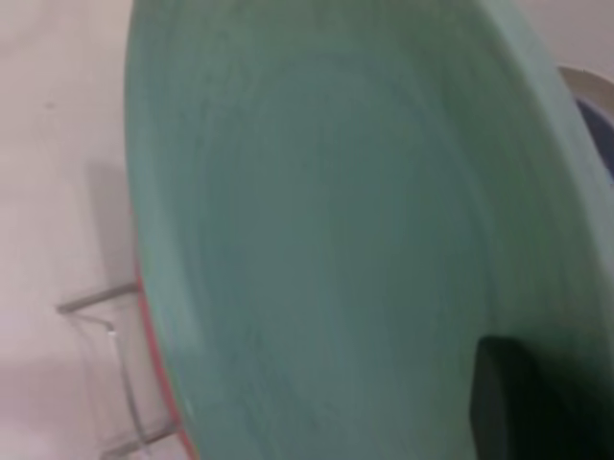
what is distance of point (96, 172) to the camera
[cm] Its depth is about 35.5 centimetres.
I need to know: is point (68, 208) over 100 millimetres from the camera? yes
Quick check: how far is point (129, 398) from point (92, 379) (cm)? Straight line: 2.3 centimetres.
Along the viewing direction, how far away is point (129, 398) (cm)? That's 33.7 centimetres.
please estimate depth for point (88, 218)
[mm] 348 millimetres or so.
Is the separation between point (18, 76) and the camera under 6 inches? no
